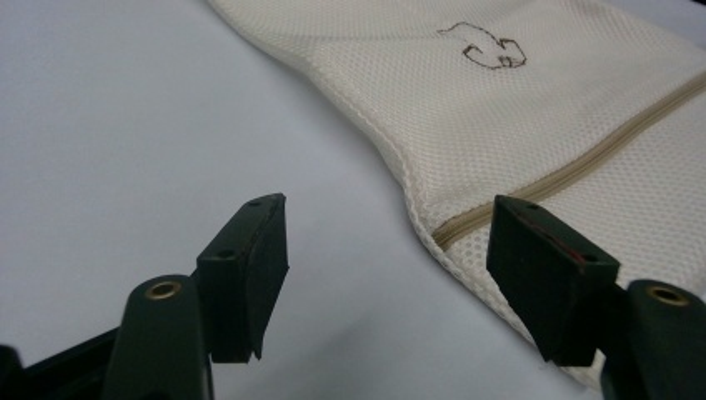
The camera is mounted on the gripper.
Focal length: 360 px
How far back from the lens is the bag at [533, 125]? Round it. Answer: ~23 cm.
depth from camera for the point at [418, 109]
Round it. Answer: ~22 cm.
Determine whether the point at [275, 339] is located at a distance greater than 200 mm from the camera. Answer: No.
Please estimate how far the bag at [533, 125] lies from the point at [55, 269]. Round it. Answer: ~26 cm.
